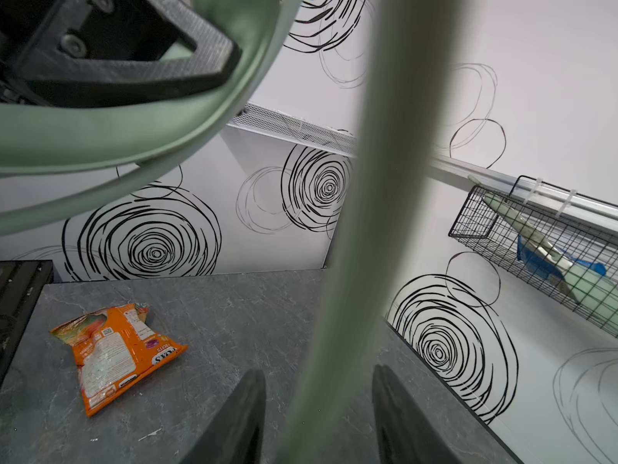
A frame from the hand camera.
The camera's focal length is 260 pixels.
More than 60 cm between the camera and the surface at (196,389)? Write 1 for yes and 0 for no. 0
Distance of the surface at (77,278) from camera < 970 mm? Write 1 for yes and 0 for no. 1
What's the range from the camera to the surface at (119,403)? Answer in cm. 36.6 cm
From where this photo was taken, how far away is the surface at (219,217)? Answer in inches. 27.2 in
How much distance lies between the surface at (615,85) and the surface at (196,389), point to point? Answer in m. 0.800 m
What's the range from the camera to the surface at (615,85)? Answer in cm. 39.7 cm
